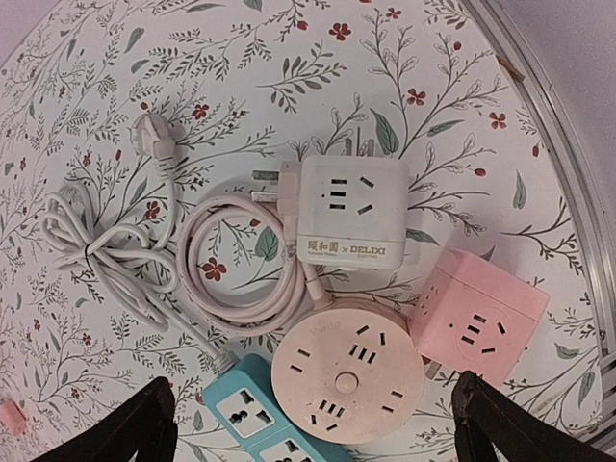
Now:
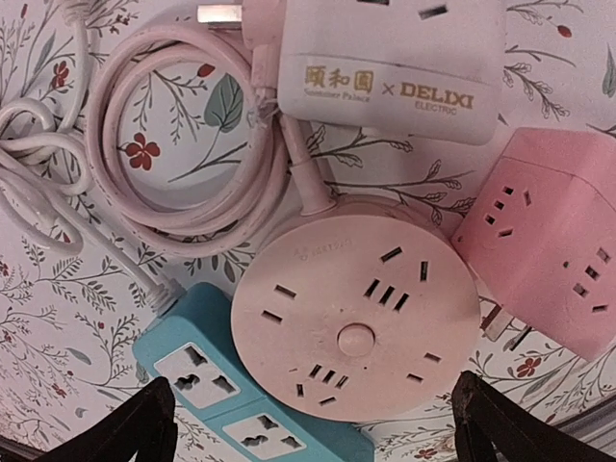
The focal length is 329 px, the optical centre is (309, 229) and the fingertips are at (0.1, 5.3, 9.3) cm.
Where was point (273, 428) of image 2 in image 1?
[296, 451]
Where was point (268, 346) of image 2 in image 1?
[293, 388]
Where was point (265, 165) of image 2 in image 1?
[292, 282]
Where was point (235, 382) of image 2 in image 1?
[271, 414]
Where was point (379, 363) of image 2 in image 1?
[363, 398]
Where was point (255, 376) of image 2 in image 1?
[284, 409]
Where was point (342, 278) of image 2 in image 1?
[335, 344]
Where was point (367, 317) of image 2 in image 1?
[352, 367]
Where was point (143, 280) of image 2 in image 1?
[211, 350]
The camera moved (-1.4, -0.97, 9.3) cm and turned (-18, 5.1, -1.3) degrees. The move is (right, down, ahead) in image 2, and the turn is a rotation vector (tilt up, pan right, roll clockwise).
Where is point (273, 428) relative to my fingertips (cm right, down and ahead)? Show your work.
Same point in image 1: (296, 451)
Lens distortion: too large to triangulate
Depth: about 14.2 cm
Right of the camera: about -1.8 cm
Down from the camera: about 9.9 cm
From the fingertips = (right, down, depth) - fingertips = (-1.8, 9.9, 14.2) - (0.1, 5.3, 9.3) = (-1.9, 4.6, 4.9) cm
Is that point where the fingertips would close? no
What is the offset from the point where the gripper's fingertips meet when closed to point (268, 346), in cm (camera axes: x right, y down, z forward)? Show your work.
Same point in image 1: (293, 388)
Lens distortion: too large to triangulate
Depth: about 12.7 cm
Right of the camera: about -1.7 cm
Down from the camera: about 4.7 cm
From the fingertips = (right, down, depth) - fingertips = (-1.7, 4.7, 12.7) - (0.1, 5.3, 9.3) = (-1.8, -0.6, 3.4) cm
Is that point where the fingertips would close? no
